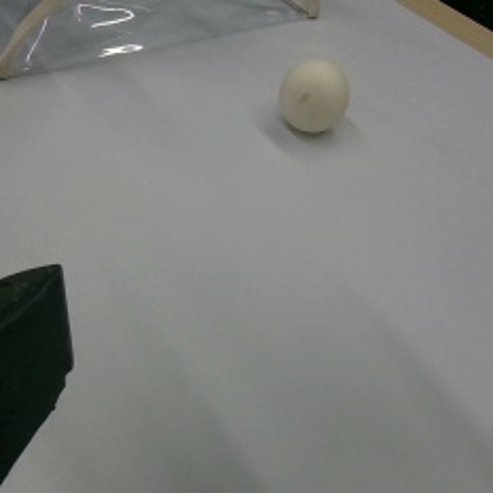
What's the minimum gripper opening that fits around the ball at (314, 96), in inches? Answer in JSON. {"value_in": 1.4}
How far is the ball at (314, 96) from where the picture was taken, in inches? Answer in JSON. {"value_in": 9.6}
